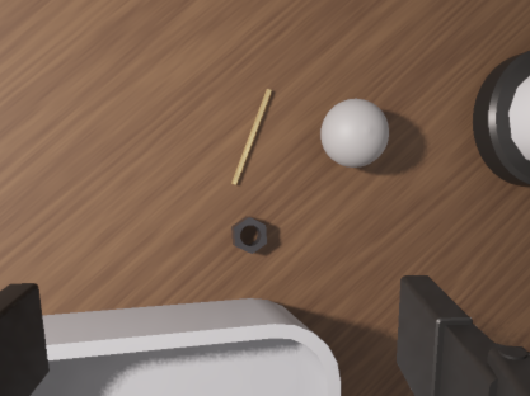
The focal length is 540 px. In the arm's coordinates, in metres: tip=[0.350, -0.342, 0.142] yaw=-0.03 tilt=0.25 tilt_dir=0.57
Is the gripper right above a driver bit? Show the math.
Driver bit: at (252, 136)
Spot straight below the gripper: (179, 247)
Gap right in the picture ≈ 0.045 m
Gap up in the picture ≈ 0.065 m
Picture right, in the arm's axes = (cos(yaw), sin(yaw)) = (cos(-0.03), sin(-0.03)) = (1.000, -0.030)
Picture up, in the arm's axes = (-sin(yaw), cos(yaw)) = (0.030, 1.000)
Move = gap right × picture right + gap up × picture up = 0.045 × (1.000, -0.030) + 0.065 × (0.030, 1.000) = (0.047, 0.064) m
Target = tip + move = (0.350, -0.342) + (0.047, 0.064) = (0.397, -0.278) m
Distance to move = √(0.047² + 0.064²) = 0.079 m
Lined up (within 0.02 m)? 0.079 ≥ 0.02, so no
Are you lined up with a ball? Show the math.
Ball: at (355, 132)
Spot straight below the gripper: (179, 247)
Gap right in the picture ≈ 0.096 m
Gap up in the picture ≈ 0.065 m
Picture right, in the arm's axes = (cos(yaw), sin(yaw)) = (cos(-0.03), sin(-0.03)) = (1.000, -0.030)
Picture up, in the arm's axes = (-sin(yaw), cos(yaw)) = (0.030, 1.000)
Move = gap right × picture right + gap up × picture up = 0.096 × (1.000, -0.030) + 0.065 × (0.030, 1.000) = (0.098, 0.062) m
Target = tip + move = (0.350, -0.342) + (0.098, 0.062) = (0.448, -0.280) m
Distance to move = √(0.098² + 0.062²) = 0.116 m
Lined up (within 0.02 m)? 0.116 ≥ 0.02, so no
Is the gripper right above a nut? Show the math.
Nut: at (259, 239)
Spot straight below the gripper: (179, 247)
Gap right in the picture ≈ 0.047 m
Gap up in the picture ≈ 0.004 m
Picture right, in the arm's axes = (cos(yaw), sin(yaw)) = (cos(-0.03), sin(-0.03)) = (1.000, -0.030)
Picture up, in the arm's axes = (-sin(yaw), cos(yaw)) = (0.030, 1.000)
Move = gap right × picture right + gap up × picture up = 0.047 × (1.000, -0.030) + 0.004 × (0.030, 1.000) = (0.047, 0.003) m
Target = tip + move = (0.350, -0.342) + (0.047, 0.003) = (0.397, -0.339) m
Distance to move = √(0.047² + 0.003²) = 0.047 m
Lined up (within 0.02 m)? 0.047 ≥ 0.02, so no
